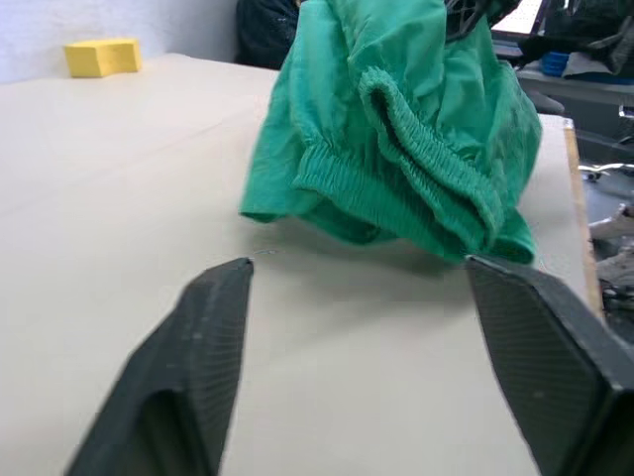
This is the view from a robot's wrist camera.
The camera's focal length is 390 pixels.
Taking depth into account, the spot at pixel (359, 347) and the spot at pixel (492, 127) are 15 cm apart.
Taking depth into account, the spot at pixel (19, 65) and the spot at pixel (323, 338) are 69 cm apart.
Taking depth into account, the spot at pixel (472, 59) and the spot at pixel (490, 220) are 11 cm apart.
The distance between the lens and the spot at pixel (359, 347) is 19 cm.
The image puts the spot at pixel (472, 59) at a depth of 24 cm.
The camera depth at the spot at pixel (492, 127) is 23 cm.
